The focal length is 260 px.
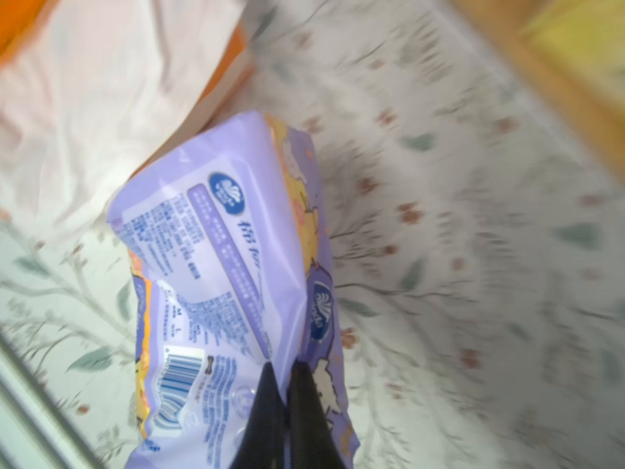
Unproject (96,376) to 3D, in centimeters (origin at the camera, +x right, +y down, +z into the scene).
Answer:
(-15.9, 9.7, 17.7)

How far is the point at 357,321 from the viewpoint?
19.4 cm

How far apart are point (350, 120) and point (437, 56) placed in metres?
0.080

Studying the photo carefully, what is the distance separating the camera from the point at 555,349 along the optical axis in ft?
0.676

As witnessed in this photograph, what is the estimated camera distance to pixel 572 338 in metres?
0.207

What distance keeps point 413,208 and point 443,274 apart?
4.9 centimetres

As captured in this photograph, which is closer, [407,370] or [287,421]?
[287,421]

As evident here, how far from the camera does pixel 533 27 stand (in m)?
0.192

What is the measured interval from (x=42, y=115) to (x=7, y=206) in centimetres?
4.2

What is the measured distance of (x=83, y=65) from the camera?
0.111m

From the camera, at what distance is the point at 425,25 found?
8.12 inches

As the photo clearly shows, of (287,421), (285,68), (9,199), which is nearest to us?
(287,421)

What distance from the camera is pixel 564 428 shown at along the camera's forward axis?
0.205m

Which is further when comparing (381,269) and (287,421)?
(381,269)

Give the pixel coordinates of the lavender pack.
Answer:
(222, 243)

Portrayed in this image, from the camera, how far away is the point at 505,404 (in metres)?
0.202

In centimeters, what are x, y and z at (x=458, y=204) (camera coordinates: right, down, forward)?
(10.5, -2.1, 20.4)

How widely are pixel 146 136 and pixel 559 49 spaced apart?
0.867 ft
